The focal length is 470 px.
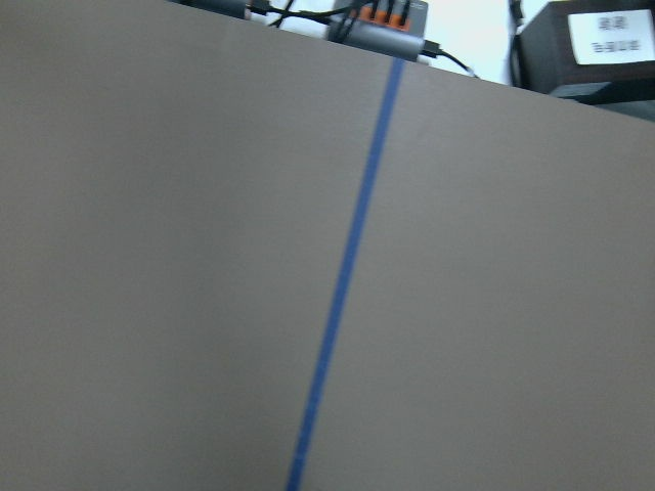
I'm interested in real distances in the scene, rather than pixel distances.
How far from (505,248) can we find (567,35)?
22.1 centimetres

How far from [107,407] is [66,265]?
0.109 metres

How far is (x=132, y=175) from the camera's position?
1.180 feet

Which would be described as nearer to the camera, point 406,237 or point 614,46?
point 406,237

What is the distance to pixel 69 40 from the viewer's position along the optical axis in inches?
14.38

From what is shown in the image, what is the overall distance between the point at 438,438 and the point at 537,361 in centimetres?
10.0

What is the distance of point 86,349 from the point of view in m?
0.345

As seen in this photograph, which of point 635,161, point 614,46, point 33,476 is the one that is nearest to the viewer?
point 33,476

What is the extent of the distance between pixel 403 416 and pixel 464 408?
4.8 centimetres

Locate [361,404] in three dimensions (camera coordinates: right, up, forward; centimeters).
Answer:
(2.5, -12.3, 36.3)

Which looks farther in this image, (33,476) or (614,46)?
(614,46)

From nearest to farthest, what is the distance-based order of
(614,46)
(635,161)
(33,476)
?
(33,476), (635,161), (614,46)

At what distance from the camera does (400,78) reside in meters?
0.385

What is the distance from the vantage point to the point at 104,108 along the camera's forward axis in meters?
0.363

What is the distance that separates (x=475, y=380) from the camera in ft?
1.218

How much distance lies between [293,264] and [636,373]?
291 millimetres

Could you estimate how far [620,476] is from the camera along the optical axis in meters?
0.375

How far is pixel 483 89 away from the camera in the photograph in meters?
0.390

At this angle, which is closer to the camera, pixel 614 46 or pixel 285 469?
pixel 285 469

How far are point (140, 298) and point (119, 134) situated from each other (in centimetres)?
12.6

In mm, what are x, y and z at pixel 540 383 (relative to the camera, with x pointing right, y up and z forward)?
(168, -111, 375)

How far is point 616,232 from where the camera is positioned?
1.281 ft

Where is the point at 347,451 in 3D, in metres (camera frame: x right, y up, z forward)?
(0.014, -0.158, 0.359)
